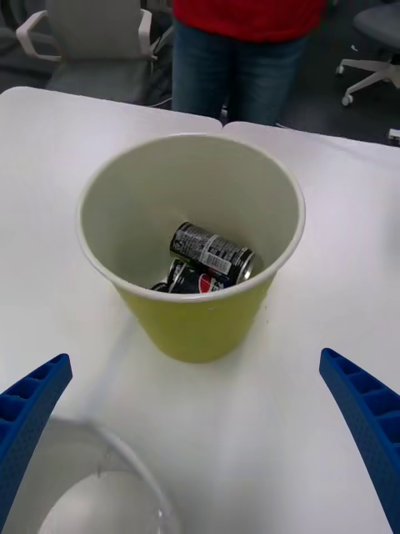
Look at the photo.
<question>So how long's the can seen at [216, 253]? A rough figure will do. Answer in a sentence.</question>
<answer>It's 0.11 meters long.</answer>
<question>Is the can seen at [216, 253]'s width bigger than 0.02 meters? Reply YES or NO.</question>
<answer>YES</answer>
